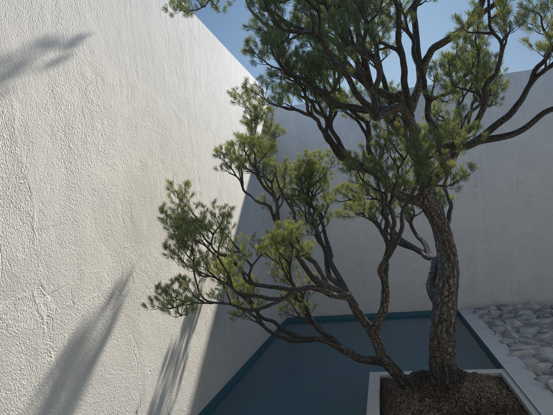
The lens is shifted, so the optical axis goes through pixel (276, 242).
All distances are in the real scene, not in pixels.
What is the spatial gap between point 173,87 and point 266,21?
3.63ft

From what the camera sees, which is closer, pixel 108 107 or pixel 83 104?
pixel 83 104

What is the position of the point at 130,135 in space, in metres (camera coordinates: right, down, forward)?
(-0.82, -0.60, 2.70)

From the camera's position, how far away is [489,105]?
361cm

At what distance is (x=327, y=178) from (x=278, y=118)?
105 inches

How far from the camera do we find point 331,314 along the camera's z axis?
20.4ft

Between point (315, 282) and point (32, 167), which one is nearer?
point (32, 167)

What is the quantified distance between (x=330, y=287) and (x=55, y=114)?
1.91 metres

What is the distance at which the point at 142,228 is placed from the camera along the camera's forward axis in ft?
8.97

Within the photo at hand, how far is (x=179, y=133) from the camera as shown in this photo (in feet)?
11.0

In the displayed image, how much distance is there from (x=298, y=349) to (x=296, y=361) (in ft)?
1.42

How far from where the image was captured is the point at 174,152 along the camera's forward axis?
128 inches

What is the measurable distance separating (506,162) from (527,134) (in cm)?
39

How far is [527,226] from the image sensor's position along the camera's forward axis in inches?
222

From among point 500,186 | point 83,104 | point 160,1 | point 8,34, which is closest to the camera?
point 8,34

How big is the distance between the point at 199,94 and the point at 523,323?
3.80 meters

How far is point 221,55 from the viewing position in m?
4.48

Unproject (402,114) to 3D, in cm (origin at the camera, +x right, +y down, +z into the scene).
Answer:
(70, -71, 265)

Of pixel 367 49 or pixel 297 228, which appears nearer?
pixel 367 49

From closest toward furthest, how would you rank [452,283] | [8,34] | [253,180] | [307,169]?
[8,34] < [452,283] < [307,169] < [253,180]

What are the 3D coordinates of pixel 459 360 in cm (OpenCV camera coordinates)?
(155, 100, 404)

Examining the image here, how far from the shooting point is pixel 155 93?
305 centimetres

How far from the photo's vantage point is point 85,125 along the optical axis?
2282mm
